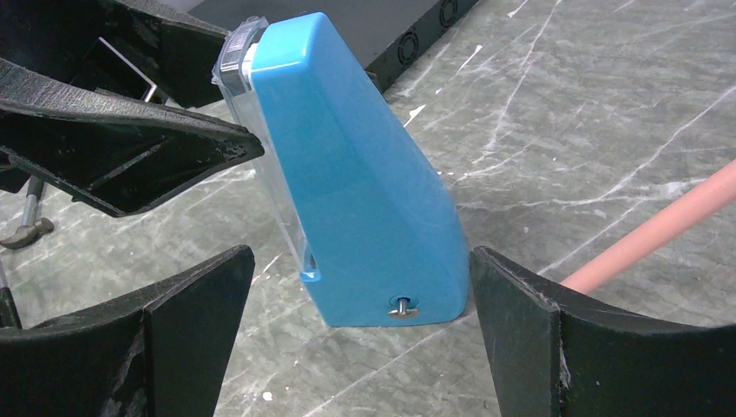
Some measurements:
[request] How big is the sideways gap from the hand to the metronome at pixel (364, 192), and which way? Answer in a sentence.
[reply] The off-center distance of the metronome at pixel (364, 192) from the gripper centerline is 1 millimetre right.
